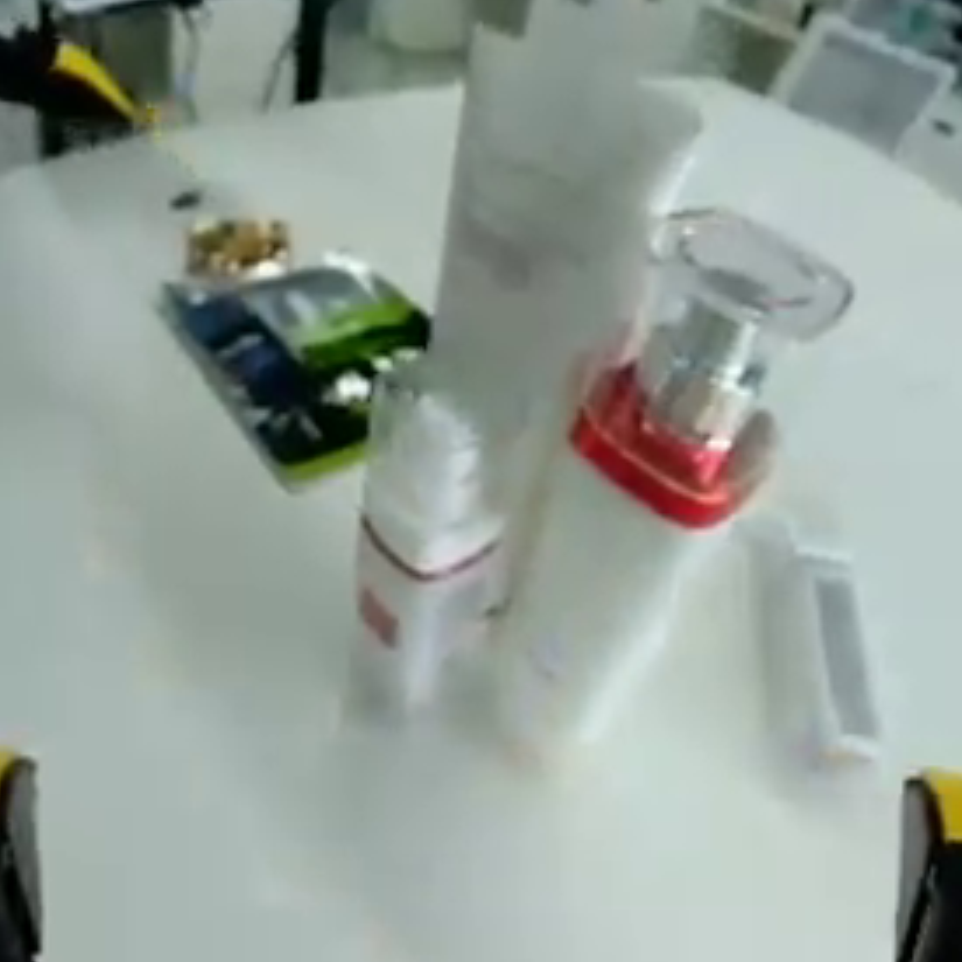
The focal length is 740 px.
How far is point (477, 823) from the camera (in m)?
0.202
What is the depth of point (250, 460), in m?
0.299
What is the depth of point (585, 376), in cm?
15.6
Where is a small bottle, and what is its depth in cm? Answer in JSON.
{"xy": [432, 540], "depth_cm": 16.4}
